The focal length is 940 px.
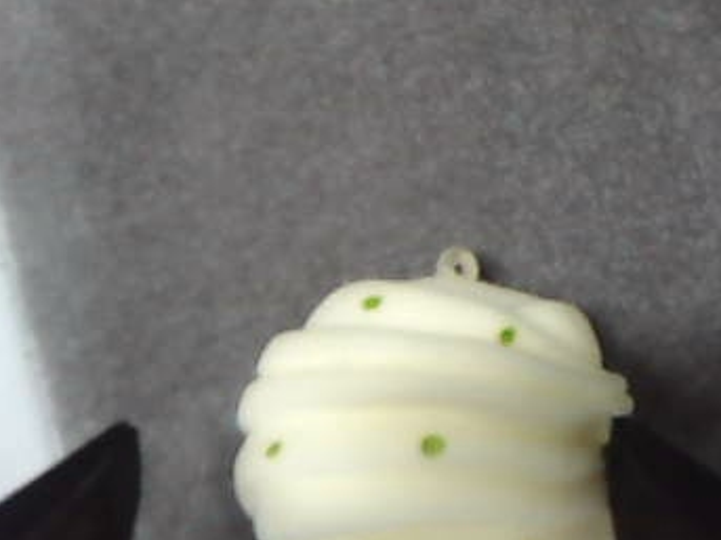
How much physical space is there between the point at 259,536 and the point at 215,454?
0.084 ft

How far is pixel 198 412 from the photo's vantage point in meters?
0.15

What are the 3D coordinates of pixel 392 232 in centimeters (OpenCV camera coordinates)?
(0.5, -0.6, 15.0)

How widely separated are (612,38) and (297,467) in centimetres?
8.6

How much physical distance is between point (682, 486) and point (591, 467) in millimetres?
23

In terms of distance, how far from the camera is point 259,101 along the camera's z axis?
0.15 metres

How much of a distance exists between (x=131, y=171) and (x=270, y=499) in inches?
2.31

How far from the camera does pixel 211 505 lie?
0.15 meters

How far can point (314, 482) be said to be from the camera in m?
0.12

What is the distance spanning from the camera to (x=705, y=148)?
15.2 centimetres

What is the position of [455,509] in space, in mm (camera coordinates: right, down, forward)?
(12, 29, 117)

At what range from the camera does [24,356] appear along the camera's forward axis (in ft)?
0.48

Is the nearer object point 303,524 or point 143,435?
point 303,524

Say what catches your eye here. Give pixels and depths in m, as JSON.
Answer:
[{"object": "ribbed white bun", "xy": [427, 469], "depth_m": 0.117}]

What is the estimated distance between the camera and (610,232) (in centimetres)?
15.1

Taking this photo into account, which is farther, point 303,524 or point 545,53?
point 545,53

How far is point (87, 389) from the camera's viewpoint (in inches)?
5.82
